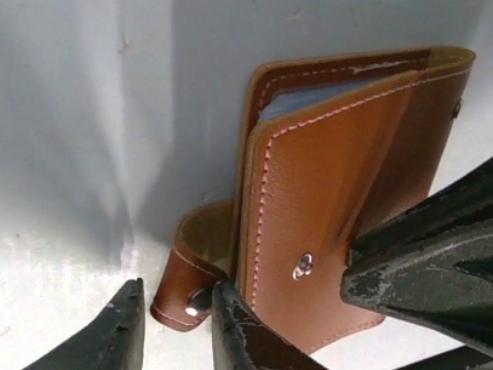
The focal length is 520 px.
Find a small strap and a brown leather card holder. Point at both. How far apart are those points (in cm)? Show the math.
Small strap: at (200, 251), depth ~ 15.1 cm
Brown leather card holder: at (349, 114), depth ~ 12.9 cm
Difference across the image ~ 5.0 cm
Depth difference = 15.1 - 12.9 = 2.2 cm
Distance = sqrt(difference across the image**2 + depth difference**2) = sqrt(5.0**2 + 2.2**2) = 5.5 cm
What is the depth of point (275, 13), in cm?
12.5
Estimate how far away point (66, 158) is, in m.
0.126
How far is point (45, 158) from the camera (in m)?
0.124
